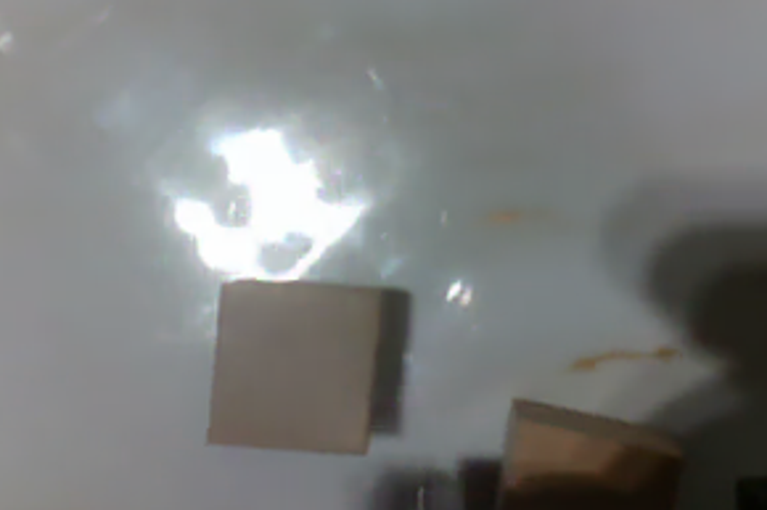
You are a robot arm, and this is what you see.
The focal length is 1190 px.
In camera coordinates, the small tan block at 297,328 has a depth of 8.4 inches.
Measured across, the small tan block at 297,328 comes to 1.1 inches.
